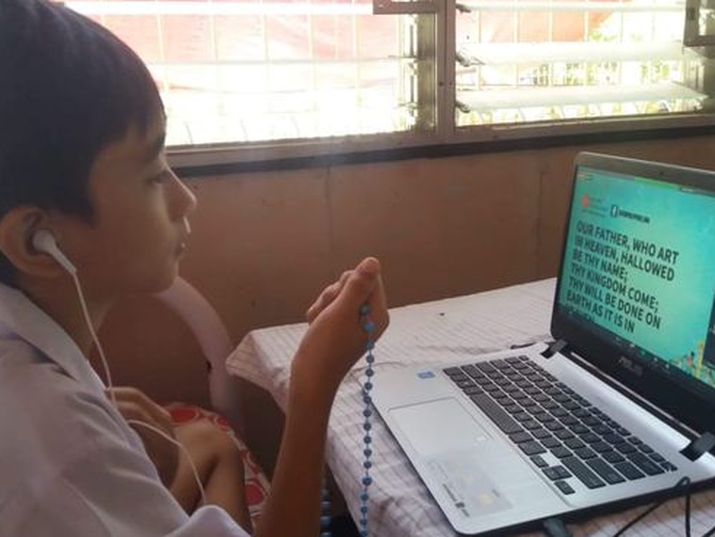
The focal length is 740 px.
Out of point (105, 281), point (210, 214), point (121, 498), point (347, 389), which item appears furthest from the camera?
point (210, 214)

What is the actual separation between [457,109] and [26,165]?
50.0 inches

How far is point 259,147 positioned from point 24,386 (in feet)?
3.38

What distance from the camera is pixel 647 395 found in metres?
0.88

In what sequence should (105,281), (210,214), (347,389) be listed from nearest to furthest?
(105,281), (347,389), (210,214)

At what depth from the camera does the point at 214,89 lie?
156cm

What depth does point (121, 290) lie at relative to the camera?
71cm

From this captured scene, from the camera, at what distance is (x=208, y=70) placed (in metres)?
1.54

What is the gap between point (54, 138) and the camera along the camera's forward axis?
1.96 feet

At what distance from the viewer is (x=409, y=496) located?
758mm

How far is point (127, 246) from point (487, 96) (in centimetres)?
127

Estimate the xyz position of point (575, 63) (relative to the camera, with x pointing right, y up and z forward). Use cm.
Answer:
(54, 51, 186)

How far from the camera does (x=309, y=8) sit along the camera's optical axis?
1567 mm

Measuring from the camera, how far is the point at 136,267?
694 millimetres

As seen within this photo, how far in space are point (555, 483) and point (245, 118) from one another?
110cm

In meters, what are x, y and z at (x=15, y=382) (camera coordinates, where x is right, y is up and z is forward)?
(-0.27, -0.09, 0.59)

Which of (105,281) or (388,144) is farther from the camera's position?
(388,144)

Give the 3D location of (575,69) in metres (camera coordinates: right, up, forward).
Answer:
(0.56, 0.51, 1.90)

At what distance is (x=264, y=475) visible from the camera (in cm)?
128

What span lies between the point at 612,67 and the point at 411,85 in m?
0.58

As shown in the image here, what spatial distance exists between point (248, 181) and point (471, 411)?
2.72ft

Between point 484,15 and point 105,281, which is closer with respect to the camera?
point 105,281

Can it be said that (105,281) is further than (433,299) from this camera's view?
No
